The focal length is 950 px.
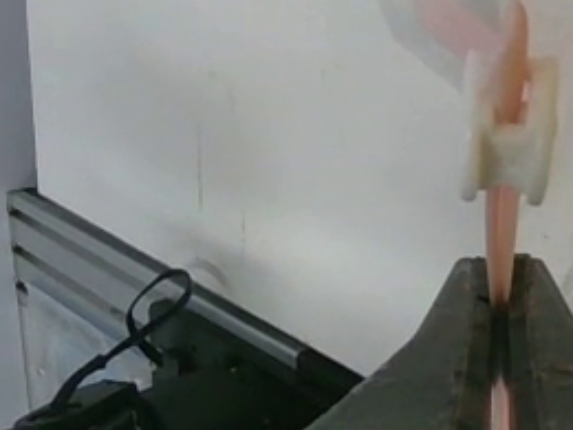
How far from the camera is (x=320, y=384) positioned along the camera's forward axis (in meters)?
0.481

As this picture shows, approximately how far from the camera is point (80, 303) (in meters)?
0.695

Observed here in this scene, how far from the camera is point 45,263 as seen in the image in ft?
2.381

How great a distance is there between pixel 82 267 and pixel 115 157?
10.1cm

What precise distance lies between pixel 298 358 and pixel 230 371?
0.053 meters

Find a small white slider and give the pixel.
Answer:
(507, 146)

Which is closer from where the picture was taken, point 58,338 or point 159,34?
point 159,34

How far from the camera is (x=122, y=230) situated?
24.66 inches

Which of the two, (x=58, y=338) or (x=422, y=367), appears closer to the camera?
(x=422, y=367)

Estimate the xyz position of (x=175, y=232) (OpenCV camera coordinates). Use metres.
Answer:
(-0.059, 0.010, 0.573)

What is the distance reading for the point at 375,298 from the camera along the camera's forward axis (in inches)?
17.22

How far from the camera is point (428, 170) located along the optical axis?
0.392 meters

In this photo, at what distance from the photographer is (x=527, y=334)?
10.5 centimetres

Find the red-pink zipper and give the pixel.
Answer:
(501,221)

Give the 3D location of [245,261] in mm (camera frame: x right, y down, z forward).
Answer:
(-18, 24, 520)

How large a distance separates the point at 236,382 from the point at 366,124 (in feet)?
0.579

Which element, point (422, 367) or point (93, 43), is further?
point (93, 43)

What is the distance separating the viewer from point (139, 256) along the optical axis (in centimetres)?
61.8

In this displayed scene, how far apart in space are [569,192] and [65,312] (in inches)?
18.35
